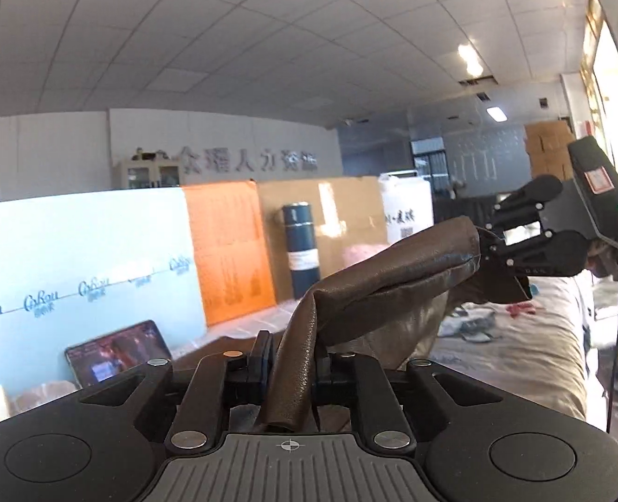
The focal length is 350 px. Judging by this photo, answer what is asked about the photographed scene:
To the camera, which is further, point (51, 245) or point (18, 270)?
point (51, 245)

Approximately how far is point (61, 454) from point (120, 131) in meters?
4.27

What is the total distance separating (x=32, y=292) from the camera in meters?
0.34

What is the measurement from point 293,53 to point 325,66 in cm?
53.7

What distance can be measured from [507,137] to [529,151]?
158.8cm

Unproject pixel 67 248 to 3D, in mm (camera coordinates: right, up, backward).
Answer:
(-330, 4, -390)

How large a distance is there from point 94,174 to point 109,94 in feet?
3.04

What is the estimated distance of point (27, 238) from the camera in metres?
0.34

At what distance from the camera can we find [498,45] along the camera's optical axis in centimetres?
290.1

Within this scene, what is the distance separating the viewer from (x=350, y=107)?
16.492 feet

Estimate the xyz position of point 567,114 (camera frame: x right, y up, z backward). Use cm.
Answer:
(402.3, 210.0, -390.9)

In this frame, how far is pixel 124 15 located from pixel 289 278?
2.44m

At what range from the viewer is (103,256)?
439 millimetres

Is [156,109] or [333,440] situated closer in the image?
[333,440]

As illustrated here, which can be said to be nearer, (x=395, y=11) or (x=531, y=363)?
(x=531, y=363)

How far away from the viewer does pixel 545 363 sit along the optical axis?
0.30 meters

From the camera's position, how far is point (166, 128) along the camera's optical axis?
3.86 meters

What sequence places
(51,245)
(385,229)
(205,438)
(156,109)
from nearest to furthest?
(205,438), (51,245), (385,229), (156,109)

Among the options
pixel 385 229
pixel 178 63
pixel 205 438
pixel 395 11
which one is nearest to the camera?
pixel 205 438

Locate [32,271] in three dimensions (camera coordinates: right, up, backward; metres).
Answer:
(-0.357, -0.026, -0.341)

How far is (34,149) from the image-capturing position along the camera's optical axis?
2751 millimetres

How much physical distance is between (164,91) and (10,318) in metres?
3.80

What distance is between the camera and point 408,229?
44.02 inches
